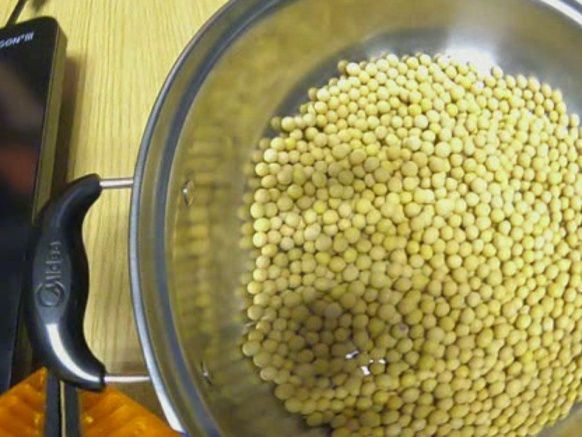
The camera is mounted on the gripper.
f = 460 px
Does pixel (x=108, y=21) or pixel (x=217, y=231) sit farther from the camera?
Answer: pixel (x=108, y=21)
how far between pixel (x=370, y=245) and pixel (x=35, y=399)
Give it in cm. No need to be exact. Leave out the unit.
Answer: 15
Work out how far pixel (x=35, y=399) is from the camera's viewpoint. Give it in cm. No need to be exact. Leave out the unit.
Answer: 10
